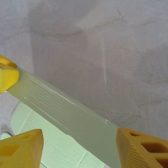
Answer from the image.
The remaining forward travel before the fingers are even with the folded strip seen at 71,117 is 6.1 centimeters.
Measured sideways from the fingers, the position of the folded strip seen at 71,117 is 0.8 centimeters left.
